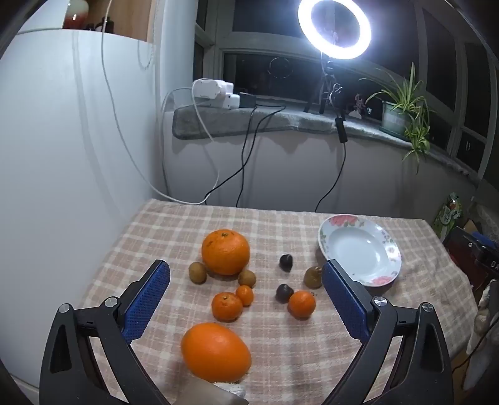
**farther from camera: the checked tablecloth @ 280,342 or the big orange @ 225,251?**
big orange

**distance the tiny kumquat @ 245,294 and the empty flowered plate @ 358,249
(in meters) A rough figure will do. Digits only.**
0.24

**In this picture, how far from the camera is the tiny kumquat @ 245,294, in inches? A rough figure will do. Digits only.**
9

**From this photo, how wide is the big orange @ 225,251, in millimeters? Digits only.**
71

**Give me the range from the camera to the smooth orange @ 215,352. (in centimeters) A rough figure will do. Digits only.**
14

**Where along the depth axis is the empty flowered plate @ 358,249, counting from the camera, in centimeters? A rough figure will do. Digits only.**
32

